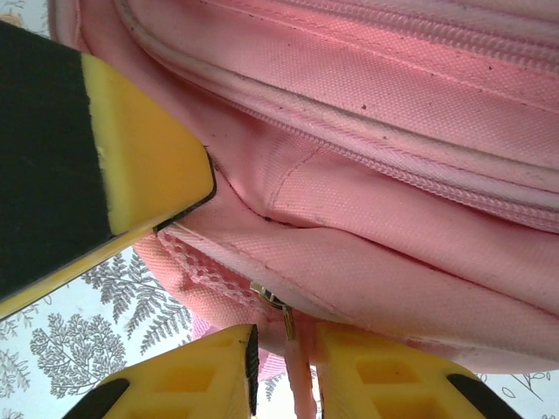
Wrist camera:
Which one's nearer, the metal zipper slider at <272, 300> or pixel <70, 250>?
A) pixel <70, 250>
B) the metal zipper slider at <272, 300>

A

the camera and pixel <113, 338> less than 93 millimeters apart?
A) Yes
B) No

B

Which is at less depth: pixel <151, 26> or pixel <473, 83>?
A) pixel <151, 26>
B) pixel <473, 83>

B

Give the depth of pixel <534, 126> relative to the camera.
A) 142 millimeters
B) 260 millimeters
C) 77 millimeters
D) 477 millimeters

C

the depth at pixel <339, 277>?
A) 180 millimeters
B) 41 millimeters
C) 86 millimeters
D) 19 millimeters

C

How far does pixel <127, 350> lie from the point of view of this shot?
A) 1236 millimeters
B) 375 millimeters
C) 681 millimeters
D) 207 millimeters

D

need distance the metal zipper slider at <272, 300> to pixel <534, 126>
A) 360 millimeters
B) 167 millimeters
C) 77 millimeters
D) 36 millimeters

C

Estimate the distance that separates pixel <113, 338> and pixel <473, 83>.
A) 226 millimeters
B) 149 millimeters
C) 520 millimeters
D) 343 millimeters

A

